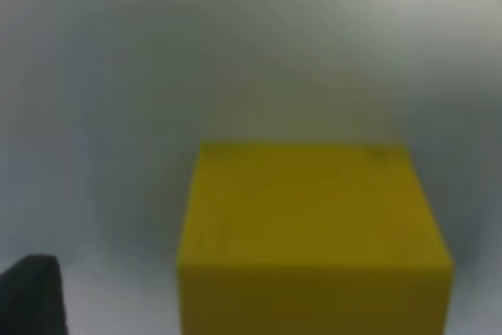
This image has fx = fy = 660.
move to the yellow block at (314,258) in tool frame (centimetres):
right: 0.3, up: 1.5, back: 1.4
